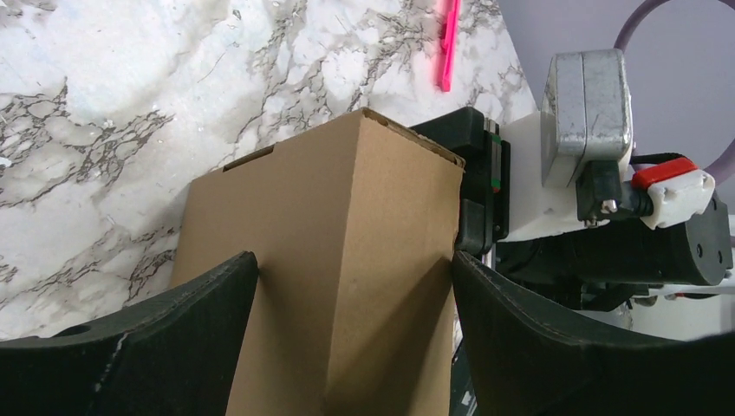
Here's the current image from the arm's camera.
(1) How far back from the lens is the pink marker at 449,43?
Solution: about 47.8 centimeters
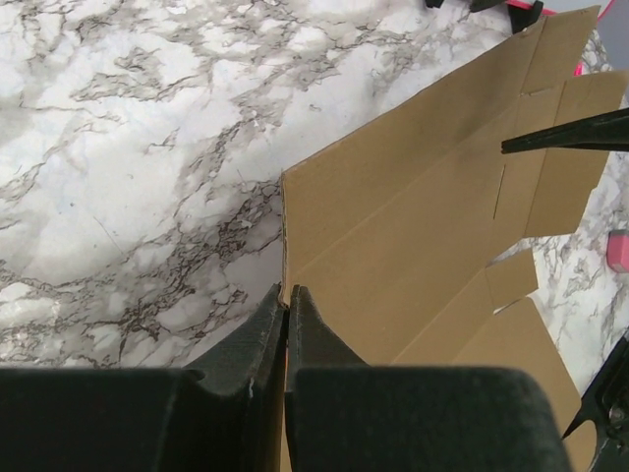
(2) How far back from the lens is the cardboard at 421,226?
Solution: about 27.8 centimeters
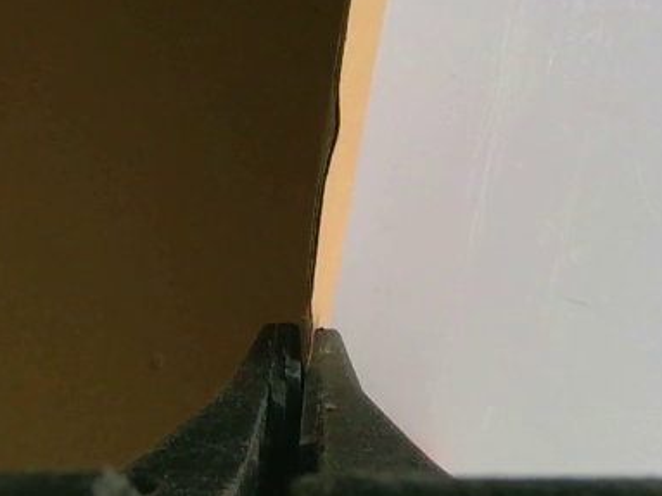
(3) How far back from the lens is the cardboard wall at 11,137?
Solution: about 18.9 centimeters
